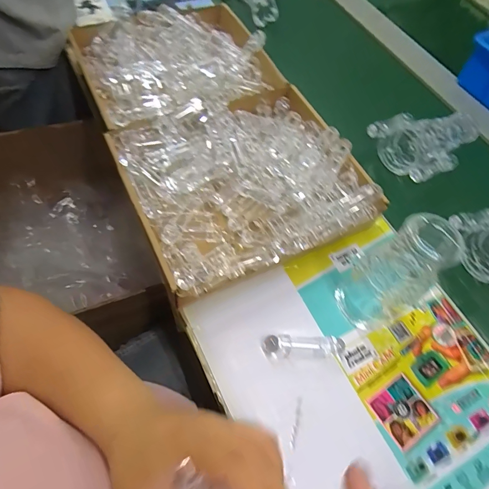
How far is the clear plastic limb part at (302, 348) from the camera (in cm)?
42.5
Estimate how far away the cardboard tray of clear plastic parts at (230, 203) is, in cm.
51.0
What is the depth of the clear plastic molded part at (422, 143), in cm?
60.2
